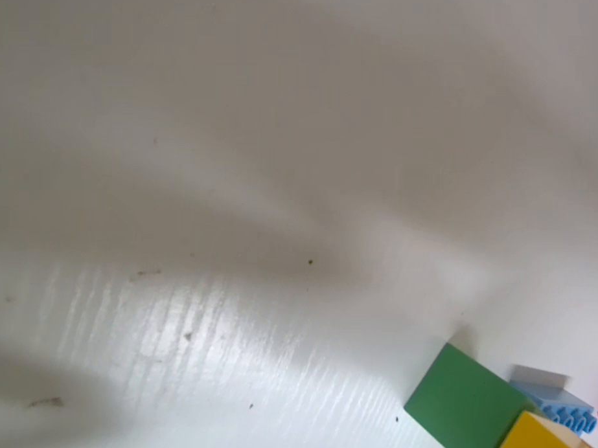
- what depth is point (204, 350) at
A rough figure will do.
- The camera is 12 cm from point (204, 350).
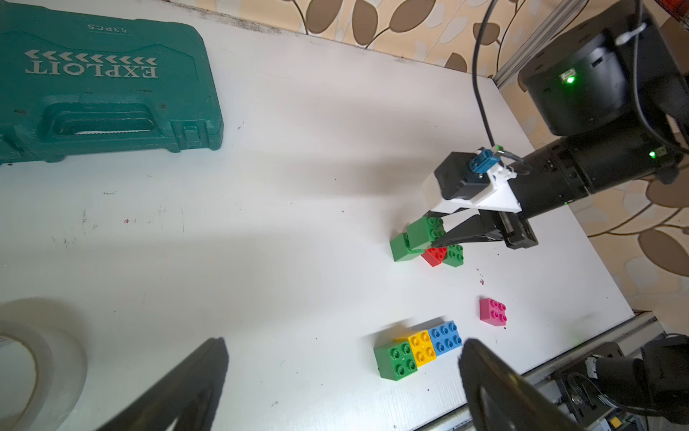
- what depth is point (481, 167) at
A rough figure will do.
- The camera is 20 cm from point (481, 167).
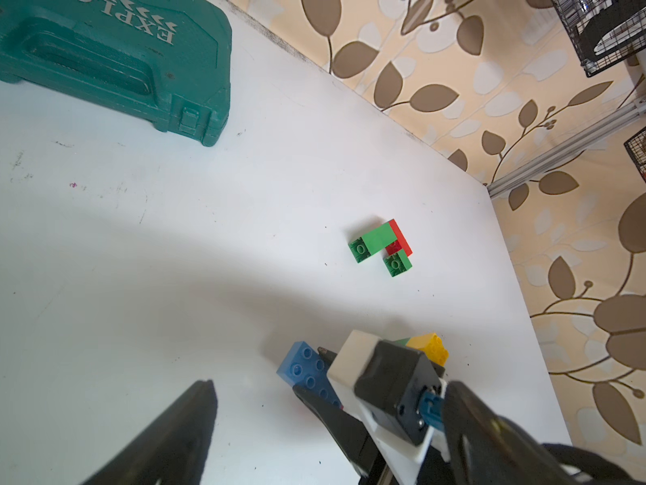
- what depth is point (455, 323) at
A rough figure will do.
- The camera is 49 cm from point (455, 323).
